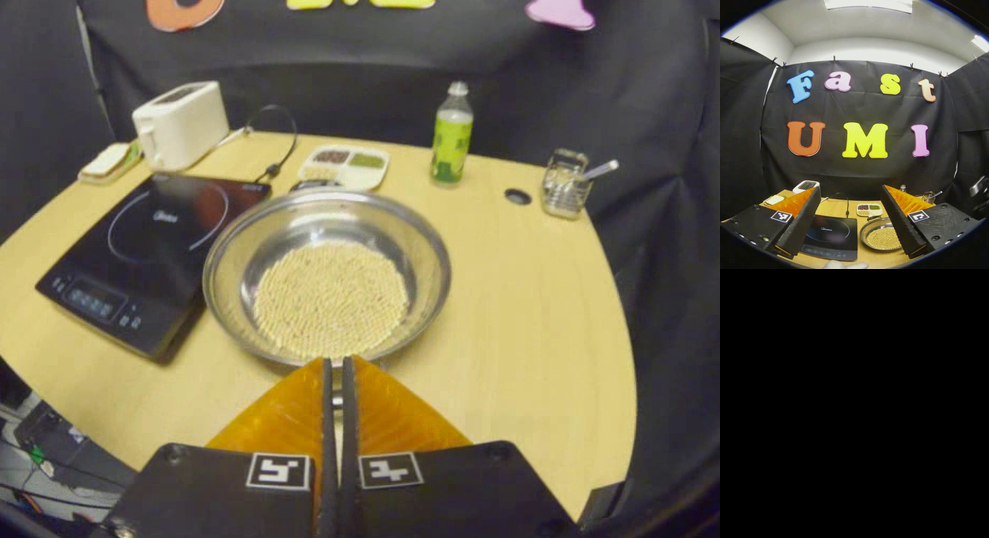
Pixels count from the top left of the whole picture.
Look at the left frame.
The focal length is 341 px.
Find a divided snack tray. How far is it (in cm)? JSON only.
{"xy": [345, 167], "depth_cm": 64.9}
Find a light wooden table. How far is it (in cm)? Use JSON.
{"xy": [530, 339], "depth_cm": 33.9}
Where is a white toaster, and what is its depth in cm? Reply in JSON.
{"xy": [180, 125], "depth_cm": 62.3}
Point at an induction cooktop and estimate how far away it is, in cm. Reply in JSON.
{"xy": [148, 258], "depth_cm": 39.5}
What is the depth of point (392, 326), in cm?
36.2
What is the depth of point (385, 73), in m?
0.73
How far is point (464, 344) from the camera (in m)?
0.35
